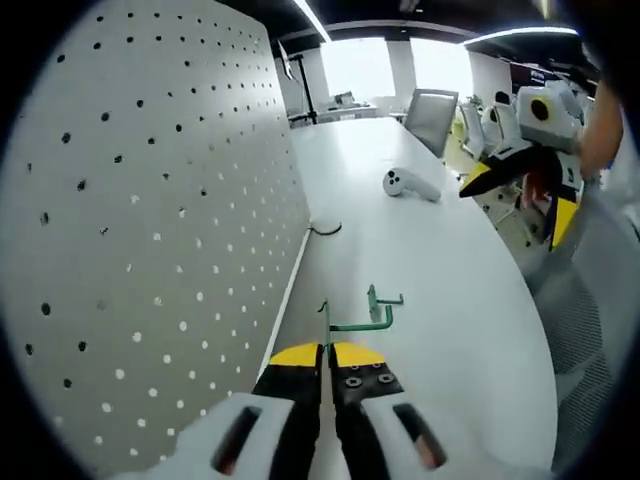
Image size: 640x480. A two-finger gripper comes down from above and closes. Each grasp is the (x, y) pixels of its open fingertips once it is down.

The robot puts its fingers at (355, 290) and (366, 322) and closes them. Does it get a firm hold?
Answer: No

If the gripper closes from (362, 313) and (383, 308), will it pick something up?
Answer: Yes

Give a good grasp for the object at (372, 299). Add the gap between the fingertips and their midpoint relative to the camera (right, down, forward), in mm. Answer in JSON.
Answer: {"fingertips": [[359, 305], [385, 303]], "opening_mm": 31, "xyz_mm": [59, 72, 240]}

